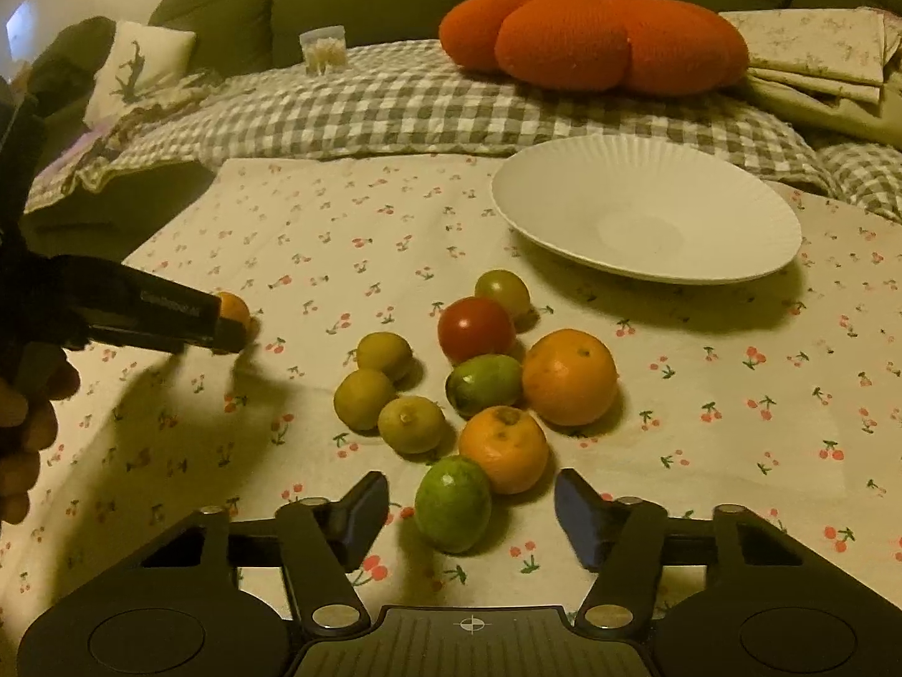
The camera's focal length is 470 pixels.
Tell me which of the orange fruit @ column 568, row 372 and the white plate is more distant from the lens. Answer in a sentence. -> When the orange fruit @ column 568, row 372 and the white plate are compared by camera distance, the farther is the white plate.
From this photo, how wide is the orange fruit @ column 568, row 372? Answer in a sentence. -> The physical width of the orange fruit @ column 568, row 372 comes out to 1.6 inches.
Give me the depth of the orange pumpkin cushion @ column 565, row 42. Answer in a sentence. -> From the viewpoint of this photo, the orange pumpkin cushion @ column 565, row 42 is 13.4 inches away.
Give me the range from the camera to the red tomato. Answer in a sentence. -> Along the camera's viewing axis, the red tomato is 8.6 inches out.
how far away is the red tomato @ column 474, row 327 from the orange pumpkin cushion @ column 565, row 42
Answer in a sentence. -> The estimated distance from the red tomato @ column 474, row 327 to the orange pumpkin cushion @ column 565, row 42 is 12.3 inches.
